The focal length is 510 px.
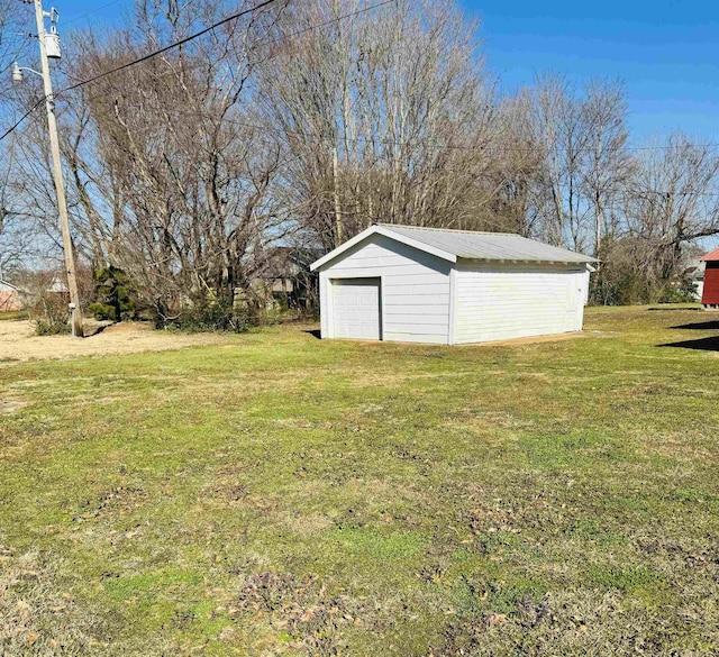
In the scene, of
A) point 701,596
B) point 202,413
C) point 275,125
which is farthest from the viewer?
point 275,125

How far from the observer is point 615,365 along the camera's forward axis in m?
9.01

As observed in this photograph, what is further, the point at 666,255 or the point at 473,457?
the point at 666,255

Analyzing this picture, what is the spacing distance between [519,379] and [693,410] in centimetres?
255

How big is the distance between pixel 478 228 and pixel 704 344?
14.4 meters

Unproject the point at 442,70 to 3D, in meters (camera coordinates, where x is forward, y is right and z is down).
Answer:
(20.27, 3.29, -10.30)

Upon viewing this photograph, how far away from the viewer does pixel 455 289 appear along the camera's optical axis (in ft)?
38.7

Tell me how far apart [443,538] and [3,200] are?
29821 millimetres

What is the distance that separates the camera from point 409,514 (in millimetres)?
3264

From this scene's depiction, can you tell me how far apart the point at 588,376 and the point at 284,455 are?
5.52 m

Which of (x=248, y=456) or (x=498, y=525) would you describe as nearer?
(x=498, y=525)

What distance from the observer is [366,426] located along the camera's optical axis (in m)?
5.35

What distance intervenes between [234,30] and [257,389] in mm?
15690

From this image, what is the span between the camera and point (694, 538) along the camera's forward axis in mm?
2873

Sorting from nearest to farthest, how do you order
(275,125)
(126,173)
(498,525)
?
(498,525) < (126,173) < (275,125)

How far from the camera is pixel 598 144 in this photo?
93.7ft

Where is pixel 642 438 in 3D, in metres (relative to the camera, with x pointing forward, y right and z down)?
(4.70, 2.61, 1.02)

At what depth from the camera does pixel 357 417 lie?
5.73m

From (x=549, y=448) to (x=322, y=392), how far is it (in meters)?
3.43

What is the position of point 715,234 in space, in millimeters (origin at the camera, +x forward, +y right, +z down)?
(30047, 21006, -5575)

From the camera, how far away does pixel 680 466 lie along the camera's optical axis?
396 centimetres

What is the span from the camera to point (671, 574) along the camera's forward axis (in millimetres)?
2541

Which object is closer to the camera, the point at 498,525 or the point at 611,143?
the point at 498,525
